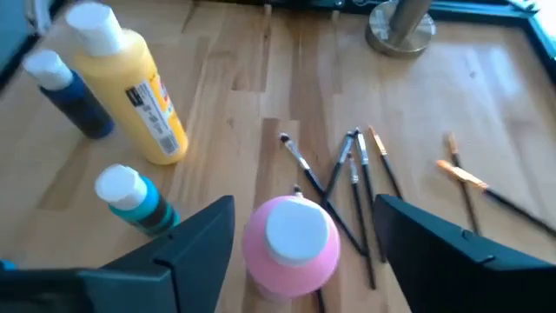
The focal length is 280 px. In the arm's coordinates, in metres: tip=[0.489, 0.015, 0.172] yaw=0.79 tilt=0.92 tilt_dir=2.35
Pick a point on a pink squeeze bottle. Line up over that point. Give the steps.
Pink squeeze bottle: pixel (291, 239)
Going straight down, the gripper lands at: (307, 217)
Gap right in the picture ≈ -0.006 m
Gap up in the picture ≈ -0.009 m
Picture right, in the arm's axes = (cos(yaw), sin(yaw)) = (cos(0.79), sin(0.79)) = (0.704, 0.710)
Picture up, in the arm's axes = (-sin(yaw), cos(yaw)) = (-0.710, 0.704)
Move = gap right · picture right + gap up · picture up = -0.006 · (0.704, 0.710) + (-0.009) · (-0.710, 0.704) = (0.002, -0.011) m
Goal = tip + move = (0.489, 0.015) + (0.002, -0.011) = (0.491, 0.004) m
Length of the move = √(0.002² + (-0.011)²) = 0.011 m
Lined up before moving (within 0.02 m)? 0.011 < 0.02, so yes
